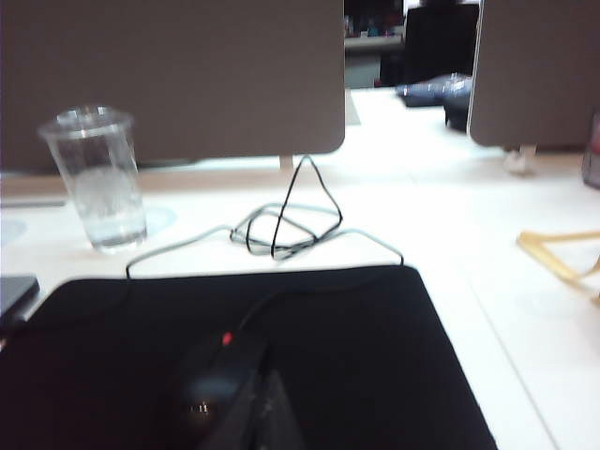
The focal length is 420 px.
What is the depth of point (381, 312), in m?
0.363
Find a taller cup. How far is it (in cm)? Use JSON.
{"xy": [97, 184], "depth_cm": 45.3}
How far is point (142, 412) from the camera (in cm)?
28.6
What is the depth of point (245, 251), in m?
0.480
